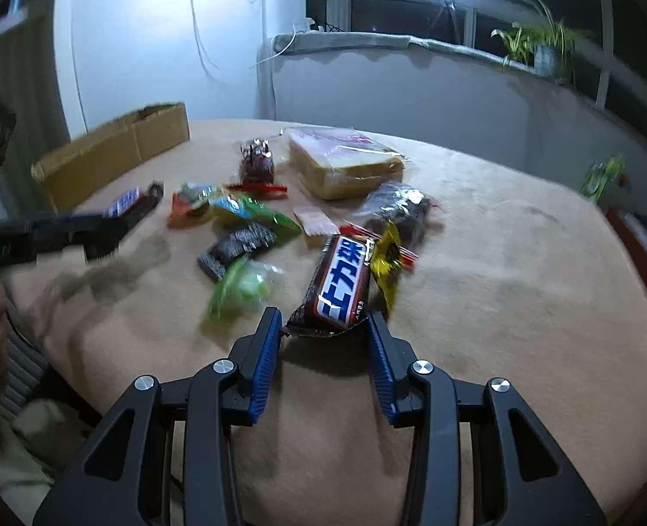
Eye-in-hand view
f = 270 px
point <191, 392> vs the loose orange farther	Can't see any loose orange.
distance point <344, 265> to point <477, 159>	310 mm.
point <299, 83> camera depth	704 mm.
